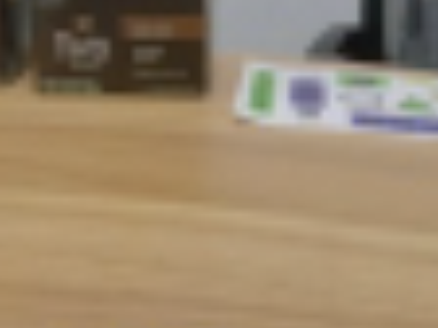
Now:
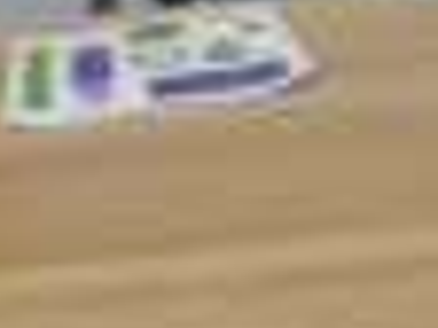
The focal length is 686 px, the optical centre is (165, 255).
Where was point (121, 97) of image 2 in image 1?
[328, 118]
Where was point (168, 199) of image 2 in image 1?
[352, 190]
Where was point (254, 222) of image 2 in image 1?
[414, 218]
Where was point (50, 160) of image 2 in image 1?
[264, 146]
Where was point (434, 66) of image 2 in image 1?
out of view
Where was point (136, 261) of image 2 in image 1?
[320, 222]
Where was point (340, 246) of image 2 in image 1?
out of view
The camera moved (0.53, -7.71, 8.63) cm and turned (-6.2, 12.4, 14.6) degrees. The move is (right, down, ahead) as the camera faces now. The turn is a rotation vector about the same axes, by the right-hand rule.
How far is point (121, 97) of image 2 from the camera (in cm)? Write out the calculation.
In image 1: (328, 118)
Lens distortion: too large to triangulate
Depth ~ 43.3 cm
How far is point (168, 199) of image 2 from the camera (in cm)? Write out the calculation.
In image 1: (352, 190)
Lens distortion: too large to triangulate
Depth ~ 35.1 cm
